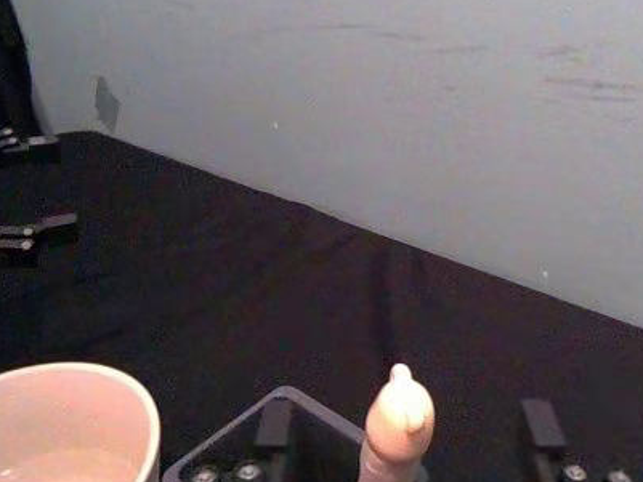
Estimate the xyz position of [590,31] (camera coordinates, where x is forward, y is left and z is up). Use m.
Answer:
(0.362, -0.162, 0.126)

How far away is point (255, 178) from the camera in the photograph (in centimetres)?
67.1

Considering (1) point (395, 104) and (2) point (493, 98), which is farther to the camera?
(1) point (395, 104)

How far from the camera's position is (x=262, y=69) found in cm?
59.3

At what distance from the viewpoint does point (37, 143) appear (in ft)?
1.40

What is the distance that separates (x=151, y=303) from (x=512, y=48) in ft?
1.06

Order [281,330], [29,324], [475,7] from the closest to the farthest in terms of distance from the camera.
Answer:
[475,7]
[281,330]
[29,324]

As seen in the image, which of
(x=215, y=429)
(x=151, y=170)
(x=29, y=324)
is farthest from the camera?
(x=151, y=170)

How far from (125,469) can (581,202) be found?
31.9cm

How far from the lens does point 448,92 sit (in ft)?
1.49

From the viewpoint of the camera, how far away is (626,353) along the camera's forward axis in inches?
15.35

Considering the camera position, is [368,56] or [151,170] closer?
[368,56]

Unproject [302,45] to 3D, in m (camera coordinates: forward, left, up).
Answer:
(0.542, 0.016, 0.168)

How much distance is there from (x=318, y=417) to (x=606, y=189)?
28.3 centimetres

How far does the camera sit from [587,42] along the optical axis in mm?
366

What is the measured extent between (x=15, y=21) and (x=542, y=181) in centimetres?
80.8

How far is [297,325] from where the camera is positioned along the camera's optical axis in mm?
452

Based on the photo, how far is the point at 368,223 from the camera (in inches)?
22.65

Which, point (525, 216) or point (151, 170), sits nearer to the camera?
point (525, 216)

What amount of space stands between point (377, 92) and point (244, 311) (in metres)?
0.20

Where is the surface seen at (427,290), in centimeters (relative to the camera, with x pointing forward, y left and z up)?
(47.2, -8.0, -3.7)

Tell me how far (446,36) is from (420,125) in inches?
2.94

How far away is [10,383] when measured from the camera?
0.33 metres
